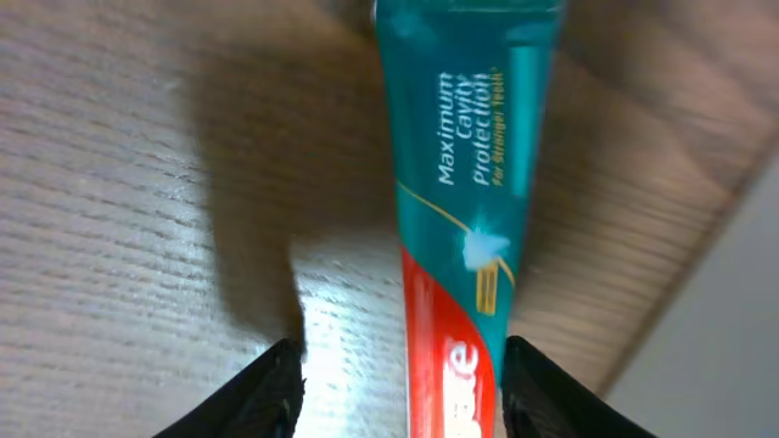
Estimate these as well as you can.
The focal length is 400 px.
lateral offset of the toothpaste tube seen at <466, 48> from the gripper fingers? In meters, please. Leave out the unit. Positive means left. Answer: -0.014
